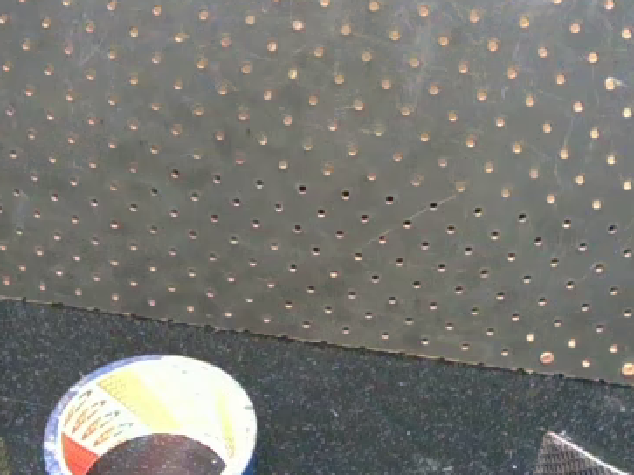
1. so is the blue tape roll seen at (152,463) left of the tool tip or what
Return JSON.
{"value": true}
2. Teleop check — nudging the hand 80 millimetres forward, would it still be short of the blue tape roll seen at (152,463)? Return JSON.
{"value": true}
